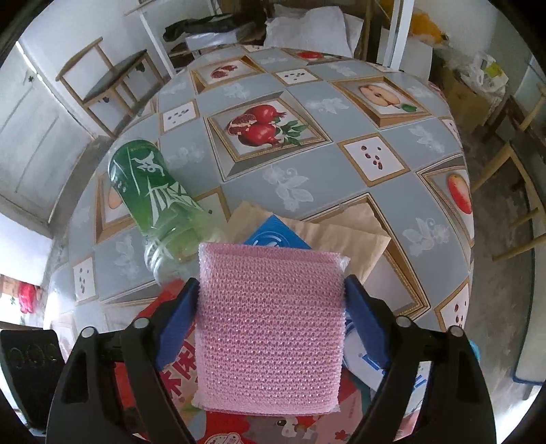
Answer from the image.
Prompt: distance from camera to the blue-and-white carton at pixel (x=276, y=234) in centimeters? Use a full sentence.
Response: Seen from the camera, the blue-and-white carton at pixel (x=276, y=234) lies at a depth of 15.4 centimeters.

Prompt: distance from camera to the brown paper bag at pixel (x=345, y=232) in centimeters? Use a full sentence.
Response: Seen from the camera, the brown paper bag at pixel (x=345, y=232) lies at a depth of 17.8 centimeters.

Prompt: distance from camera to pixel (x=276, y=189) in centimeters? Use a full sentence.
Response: Seen from the camera, pixel (x=276, y=189) lies at a depth of 21.2 centimeters.

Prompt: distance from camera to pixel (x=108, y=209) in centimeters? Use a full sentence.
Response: Seen from the camera, pixel (x=108, y=209) lies at a depth of 23.4 centimeters.

